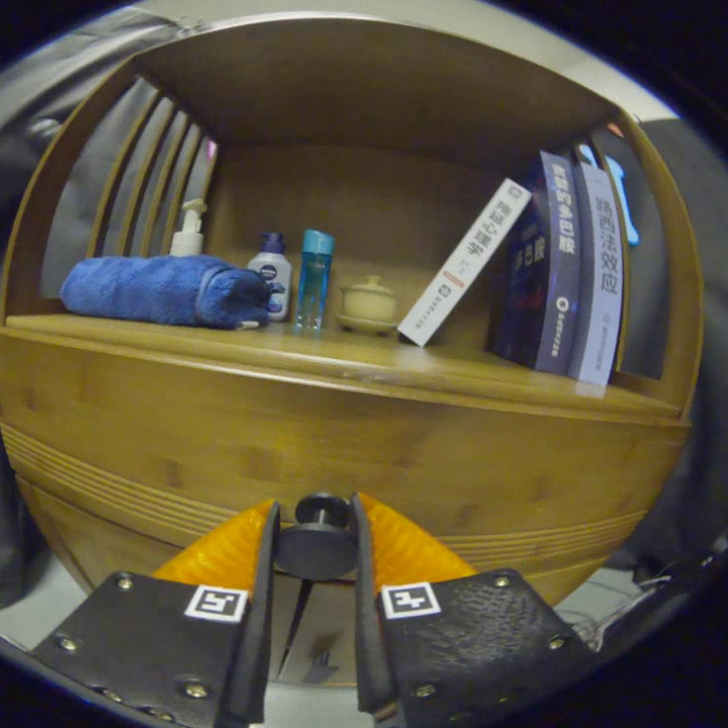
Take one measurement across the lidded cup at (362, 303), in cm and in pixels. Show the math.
Physical span ≈ 6.6 cm
Edges: (341, 301), (397, 307)
Span in the image = √((397 − 341)² + (307 − 301)²) = 56 px
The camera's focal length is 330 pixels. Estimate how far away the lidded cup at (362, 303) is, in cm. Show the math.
Distance from the camera = focal length × physical span ÷ span in the image = 330 × 6.6 ÷ 56 = 38.9 cm
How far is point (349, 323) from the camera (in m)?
0.383
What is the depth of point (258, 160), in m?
0.432
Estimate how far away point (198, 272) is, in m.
0.214
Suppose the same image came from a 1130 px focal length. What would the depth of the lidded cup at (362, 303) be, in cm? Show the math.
Distance from the camera = focal length × physical span ÷ span in the image = 1130 × 6.6 ÷ 56 = 133.2 cm
